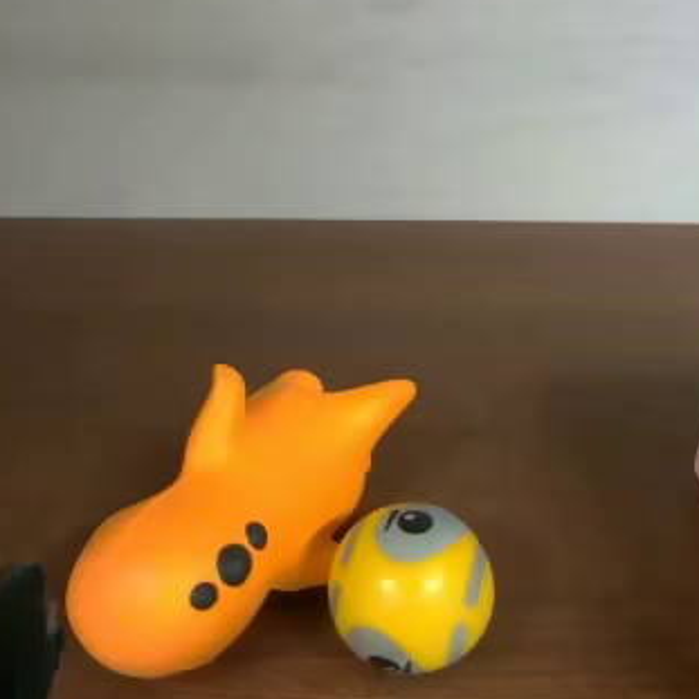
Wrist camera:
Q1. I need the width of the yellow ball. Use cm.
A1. 5.6 cm

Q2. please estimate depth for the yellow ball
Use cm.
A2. 23.4 cm

